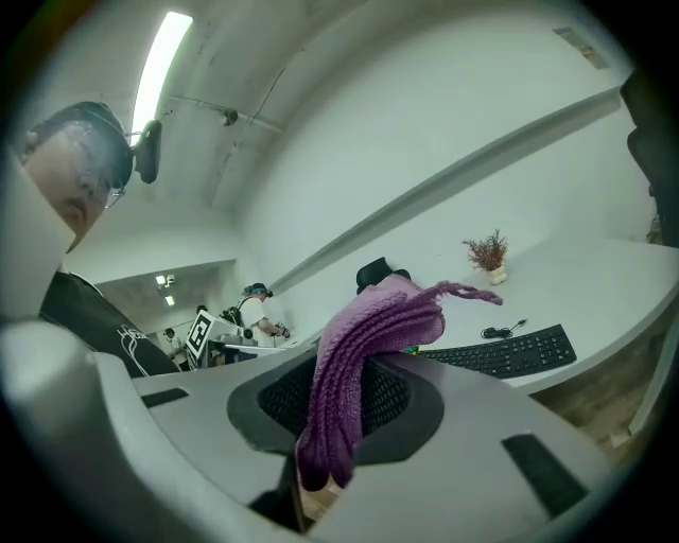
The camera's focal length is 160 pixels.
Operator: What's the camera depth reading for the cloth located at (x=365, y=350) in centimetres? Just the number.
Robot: 7.9
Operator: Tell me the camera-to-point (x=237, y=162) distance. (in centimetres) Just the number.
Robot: 174.6
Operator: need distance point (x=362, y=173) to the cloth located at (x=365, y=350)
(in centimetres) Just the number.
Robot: 136.1
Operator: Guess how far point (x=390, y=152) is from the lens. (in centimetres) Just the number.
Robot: 100.5
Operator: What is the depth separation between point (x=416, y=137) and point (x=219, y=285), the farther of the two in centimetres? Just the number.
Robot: 192.3
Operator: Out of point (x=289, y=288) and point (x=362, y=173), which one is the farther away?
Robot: point (x=289, y=288)
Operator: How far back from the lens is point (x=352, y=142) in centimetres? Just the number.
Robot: 114.6
